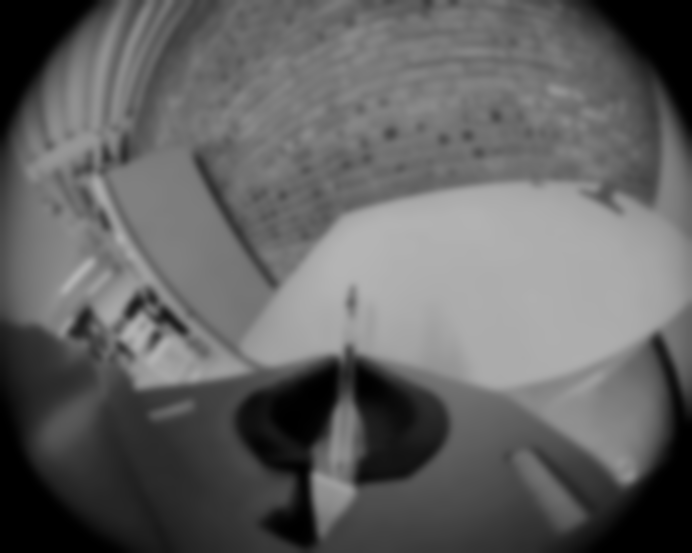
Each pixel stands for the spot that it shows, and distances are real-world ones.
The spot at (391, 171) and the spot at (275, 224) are 0.67 m apart.
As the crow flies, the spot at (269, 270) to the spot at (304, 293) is 0.99 m.
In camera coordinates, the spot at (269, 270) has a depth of 1.15 m.
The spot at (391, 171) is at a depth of 0.53 m.
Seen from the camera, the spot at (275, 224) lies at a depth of 0.86 m.
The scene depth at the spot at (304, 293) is 0.29 m.
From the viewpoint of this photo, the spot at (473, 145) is 0.37 m away.
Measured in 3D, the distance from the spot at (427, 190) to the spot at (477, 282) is 0.50 m.
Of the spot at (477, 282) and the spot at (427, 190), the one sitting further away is the spot at (427, 190).
